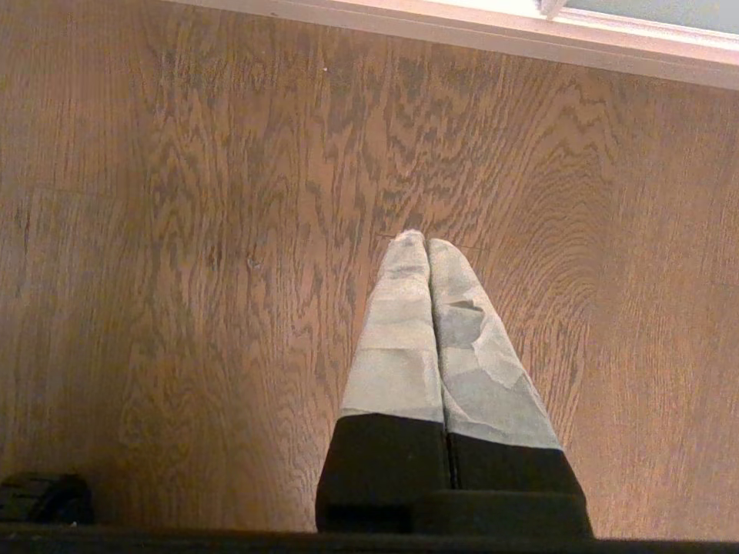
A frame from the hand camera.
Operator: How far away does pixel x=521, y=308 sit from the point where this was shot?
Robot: 0.562 m
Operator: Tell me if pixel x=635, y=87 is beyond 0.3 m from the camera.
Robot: yes
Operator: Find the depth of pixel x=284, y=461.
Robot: 0.574 m
